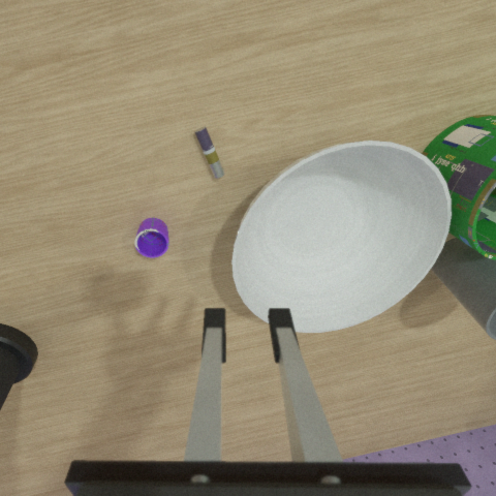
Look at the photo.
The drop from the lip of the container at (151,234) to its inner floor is 23 millimetres.
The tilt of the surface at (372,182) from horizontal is 42 deg.
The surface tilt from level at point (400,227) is 55 deg.
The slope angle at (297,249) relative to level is 3 deg.
